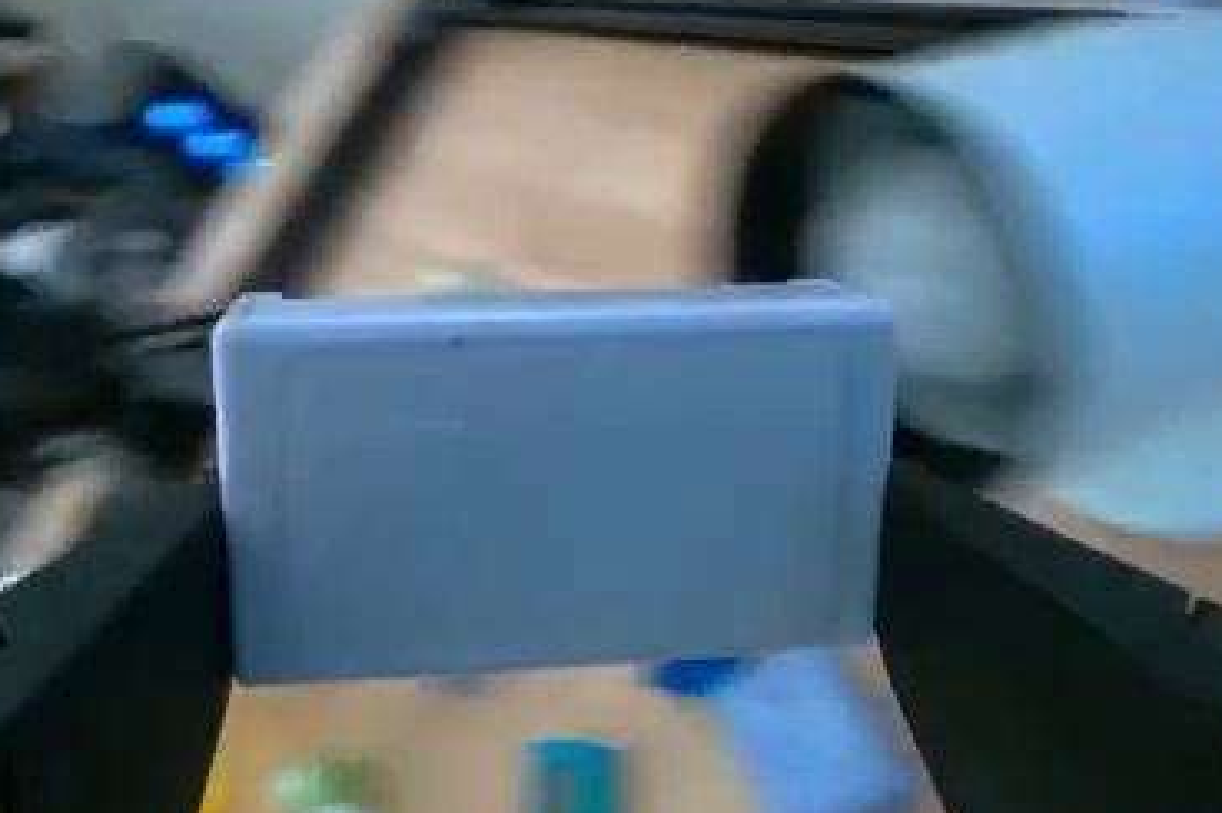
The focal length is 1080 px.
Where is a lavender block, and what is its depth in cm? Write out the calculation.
Pixel: (549, 479)
Edge pixels: (219, 492), (886, 465)
Size in pixels = √((886 − 219)² + (492 − 465)²) = 668 px
Physical size ≈ 6.1 cm
Depth = focal length × physical size / size in pixels = 1080 × 6.1 / 668 = 9.9 cm
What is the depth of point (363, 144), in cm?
77.2
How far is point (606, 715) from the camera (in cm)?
42.9
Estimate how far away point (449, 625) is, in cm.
10.0
